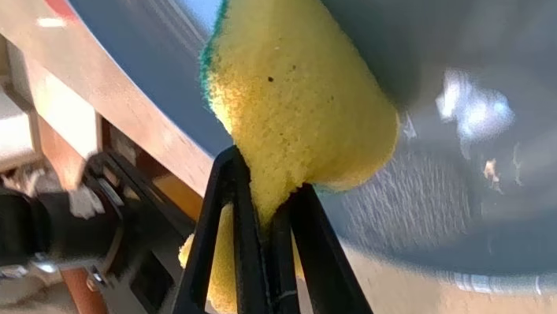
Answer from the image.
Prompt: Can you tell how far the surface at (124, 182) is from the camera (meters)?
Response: Maybe 0.542 m.

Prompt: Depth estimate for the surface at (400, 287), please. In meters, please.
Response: It's roughly 0.297 m from the lens.

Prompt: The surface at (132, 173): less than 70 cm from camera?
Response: Yes

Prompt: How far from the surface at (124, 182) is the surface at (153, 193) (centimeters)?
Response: 4.3 cm or so.

